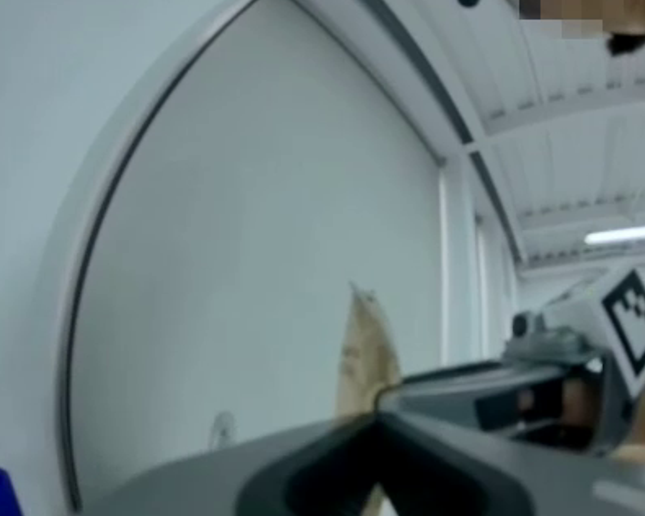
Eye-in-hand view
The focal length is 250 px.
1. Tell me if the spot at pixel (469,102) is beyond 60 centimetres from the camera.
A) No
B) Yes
B)
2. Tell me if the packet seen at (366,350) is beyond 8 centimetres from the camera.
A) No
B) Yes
B)
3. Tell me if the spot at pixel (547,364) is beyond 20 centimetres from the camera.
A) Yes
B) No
B)
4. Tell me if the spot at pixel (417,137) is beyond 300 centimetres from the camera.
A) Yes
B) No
B)
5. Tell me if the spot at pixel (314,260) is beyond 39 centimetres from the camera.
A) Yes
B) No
A)
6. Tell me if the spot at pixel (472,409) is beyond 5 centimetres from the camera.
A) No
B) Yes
B)
